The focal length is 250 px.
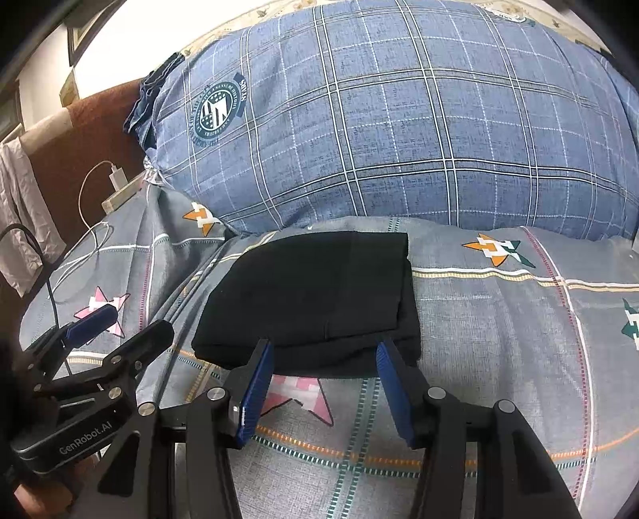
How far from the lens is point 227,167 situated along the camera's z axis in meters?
0.410

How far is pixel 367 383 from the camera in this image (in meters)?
0.190

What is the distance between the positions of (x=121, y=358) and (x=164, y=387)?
0.187 meters

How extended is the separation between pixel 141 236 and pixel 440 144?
53.7 centimetres

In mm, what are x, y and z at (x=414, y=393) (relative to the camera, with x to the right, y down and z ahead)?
(31, 38, 73)

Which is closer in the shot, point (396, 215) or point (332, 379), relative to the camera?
point (332, 379)

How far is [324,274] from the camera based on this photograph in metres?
0.231

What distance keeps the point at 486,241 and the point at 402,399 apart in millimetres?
325

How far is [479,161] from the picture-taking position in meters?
0.288

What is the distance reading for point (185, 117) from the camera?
1.263 ft

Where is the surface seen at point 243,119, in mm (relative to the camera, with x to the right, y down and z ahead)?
(-140, -295, 360)

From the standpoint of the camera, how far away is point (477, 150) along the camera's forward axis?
0.920 feet

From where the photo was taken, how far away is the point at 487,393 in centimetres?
15.1

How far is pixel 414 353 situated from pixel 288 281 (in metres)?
0.132

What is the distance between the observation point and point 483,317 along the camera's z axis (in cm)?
20.4

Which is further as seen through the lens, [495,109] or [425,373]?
[495,109]

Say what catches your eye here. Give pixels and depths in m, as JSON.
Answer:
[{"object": "large blue plaid pillow", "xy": [399, 119], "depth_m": 0.300}, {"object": "grey patterned bedsheet", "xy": [499, 339], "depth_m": 0.181}, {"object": "power strip", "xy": [119, 196], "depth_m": 0.436}]

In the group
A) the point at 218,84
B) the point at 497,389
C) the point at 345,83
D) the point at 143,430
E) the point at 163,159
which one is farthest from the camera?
the point at 163,159
